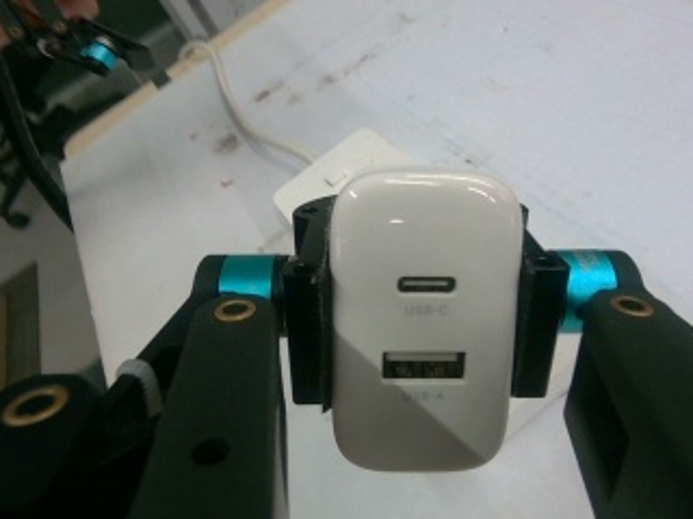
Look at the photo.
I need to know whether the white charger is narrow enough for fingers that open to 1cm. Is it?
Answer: no
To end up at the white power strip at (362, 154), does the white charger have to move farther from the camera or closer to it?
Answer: farther
